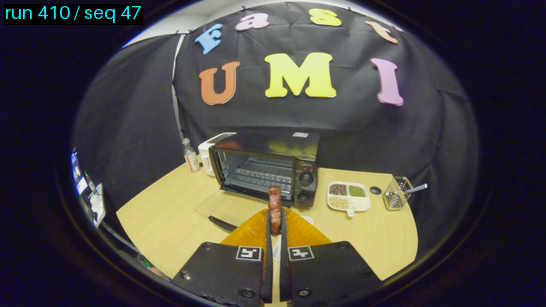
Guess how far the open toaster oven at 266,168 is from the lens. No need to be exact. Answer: Roughly 22 in from the viewpoint.
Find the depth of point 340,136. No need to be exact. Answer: The camera is 24 in from point 340,136.
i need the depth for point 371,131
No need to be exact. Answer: About 22 in from the camera.
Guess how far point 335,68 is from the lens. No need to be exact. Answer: Depth: 19 in.
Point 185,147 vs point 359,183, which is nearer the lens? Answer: The closer one is point 359,183.
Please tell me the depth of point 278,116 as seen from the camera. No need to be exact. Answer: It's 26 in away.
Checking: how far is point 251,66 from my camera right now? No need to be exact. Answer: Roughly 23 in from the viewpoint.
